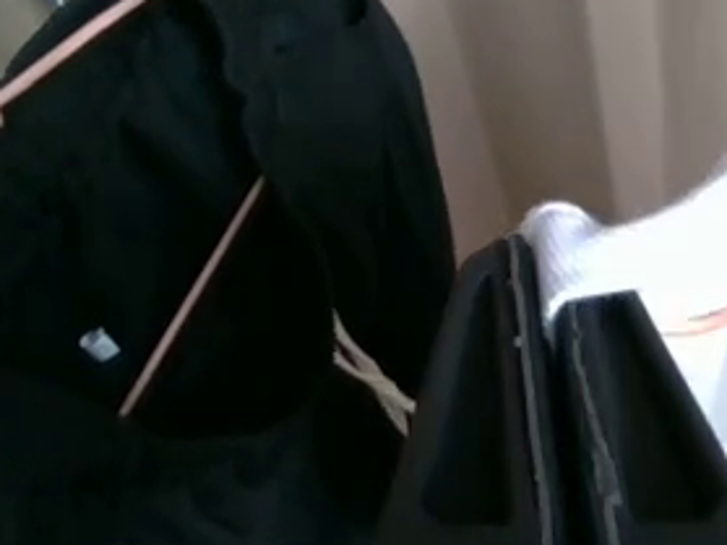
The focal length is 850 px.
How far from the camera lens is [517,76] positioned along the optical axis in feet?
2.726

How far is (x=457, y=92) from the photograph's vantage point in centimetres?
83.9

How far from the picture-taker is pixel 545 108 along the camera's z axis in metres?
0.865

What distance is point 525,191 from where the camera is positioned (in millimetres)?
942

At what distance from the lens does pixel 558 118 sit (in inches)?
34.43
